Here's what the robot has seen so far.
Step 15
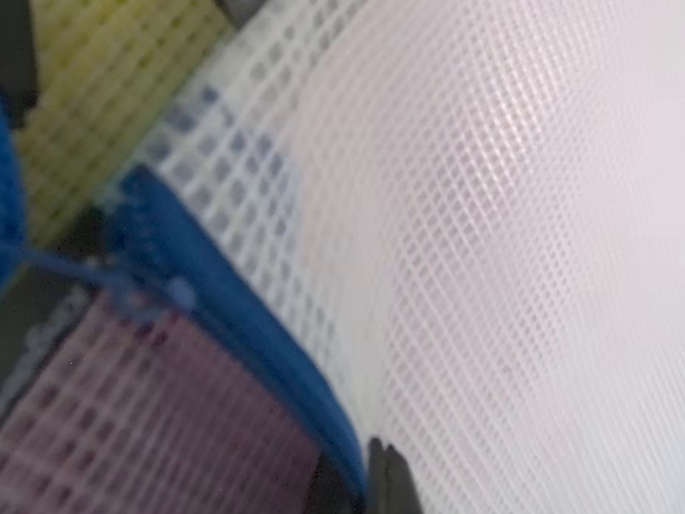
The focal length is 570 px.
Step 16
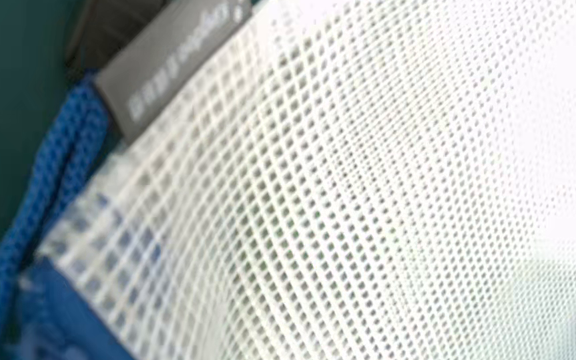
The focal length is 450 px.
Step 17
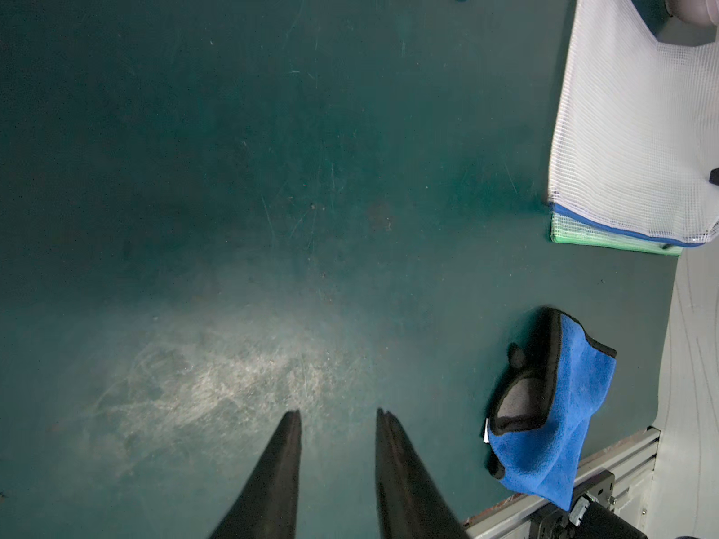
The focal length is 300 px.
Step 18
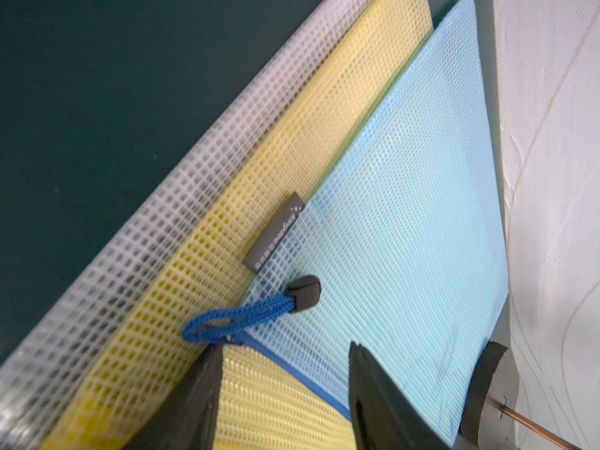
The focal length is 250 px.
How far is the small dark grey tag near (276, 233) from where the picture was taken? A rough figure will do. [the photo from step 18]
10 centimeters

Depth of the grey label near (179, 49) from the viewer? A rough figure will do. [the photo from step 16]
7 centimeters

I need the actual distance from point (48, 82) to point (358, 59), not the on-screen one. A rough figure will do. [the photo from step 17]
15 centimeters

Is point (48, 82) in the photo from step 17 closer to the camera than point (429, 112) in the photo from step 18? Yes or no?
yes

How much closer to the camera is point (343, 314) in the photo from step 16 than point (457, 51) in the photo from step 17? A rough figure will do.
12 centimeters

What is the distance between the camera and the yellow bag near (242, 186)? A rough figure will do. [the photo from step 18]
9 centimeters

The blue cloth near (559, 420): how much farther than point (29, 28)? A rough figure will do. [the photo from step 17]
18 centimeters

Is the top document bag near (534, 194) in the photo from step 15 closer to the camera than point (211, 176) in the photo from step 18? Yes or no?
no

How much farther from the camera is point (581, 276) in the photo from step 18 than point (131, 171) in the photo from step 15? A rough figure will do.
24 centimeters

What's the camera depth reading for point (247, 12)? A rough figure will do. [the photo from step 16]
8 centimeters

